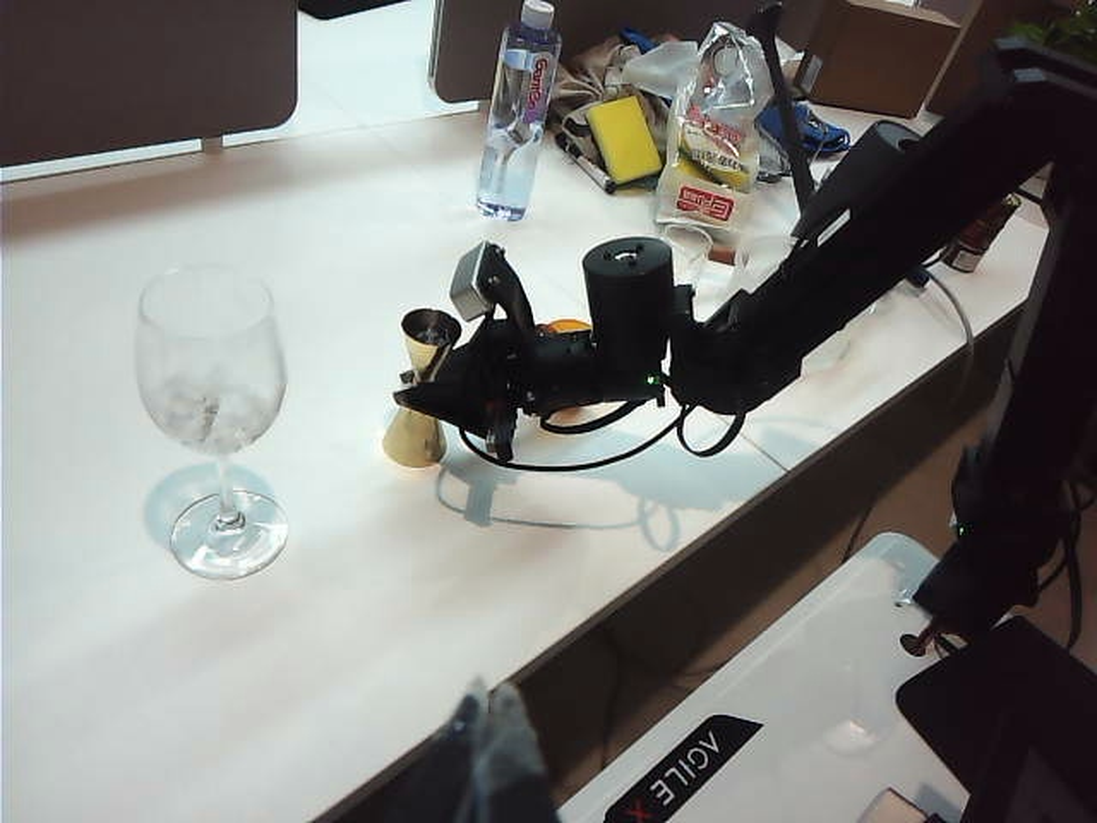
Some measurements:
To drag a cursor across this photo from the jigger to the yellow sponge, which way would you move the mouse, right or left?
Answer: Right
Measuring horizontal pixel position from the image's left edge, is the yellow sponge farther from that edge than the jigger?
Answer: Yes
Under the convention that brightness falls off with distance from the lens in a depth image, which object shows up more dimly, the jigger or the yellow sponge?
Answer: The yellow sponge
